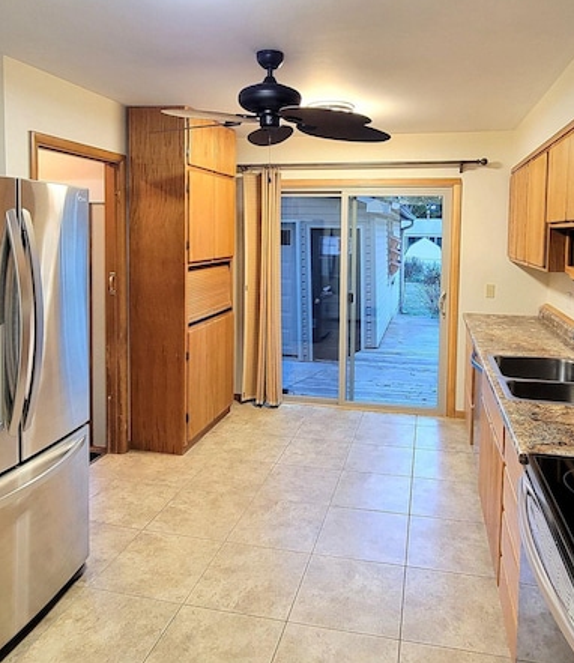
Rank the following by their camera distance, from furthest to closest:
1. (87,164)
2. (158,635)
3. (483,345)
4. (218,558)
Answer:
(87,164), (483,345), (218,558), (158,635)

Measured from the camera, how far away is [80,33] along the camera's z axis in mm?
2814

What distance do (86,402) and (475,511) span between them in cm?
226

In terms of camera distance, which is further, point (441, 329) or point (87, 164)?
point (441, 329)

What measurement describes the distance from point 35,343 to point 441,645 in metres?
1.96

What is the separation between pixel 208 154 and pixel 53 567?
3.19 m

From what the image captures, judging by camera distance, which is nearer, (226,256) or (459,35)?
(459,35)

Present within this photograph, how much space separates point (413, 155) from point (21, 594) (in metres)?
4.42

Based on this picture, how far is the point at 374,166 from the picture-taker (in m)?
5.28

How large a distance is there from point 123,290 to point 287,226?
1.91 meters

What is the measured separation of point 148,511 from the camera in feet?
11.5

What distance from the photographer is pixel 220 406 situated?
520cm

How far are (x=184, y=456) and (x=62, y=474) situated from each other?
1886 millimetres

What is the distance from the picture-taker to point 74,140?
12.5 ft

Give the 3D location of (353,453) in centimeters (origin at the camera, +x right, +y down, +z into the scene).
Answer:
(51, 93, 445)

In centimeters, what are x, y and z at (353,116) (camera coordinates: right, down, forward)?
(32, -102, 283)

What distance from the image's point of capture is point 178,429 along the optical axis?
443 cm

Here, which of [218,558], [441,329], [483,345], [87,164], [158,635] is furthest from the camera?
[441,329]

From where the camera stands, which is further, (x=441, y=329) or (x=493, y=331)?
(x=441, y=329)

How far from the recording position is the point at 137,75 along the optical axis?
3531 millimetres

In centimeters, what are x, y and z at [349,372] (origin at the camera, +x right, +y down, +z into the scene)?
(61, 40, 568)

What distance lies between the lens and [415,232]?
17.9 feet

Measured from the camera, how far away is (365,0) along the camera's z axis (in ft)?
7.69
